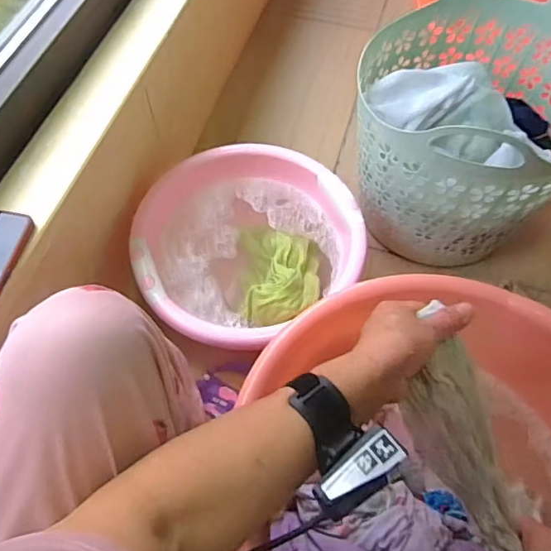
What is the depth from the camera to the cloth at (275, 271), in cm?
77.3
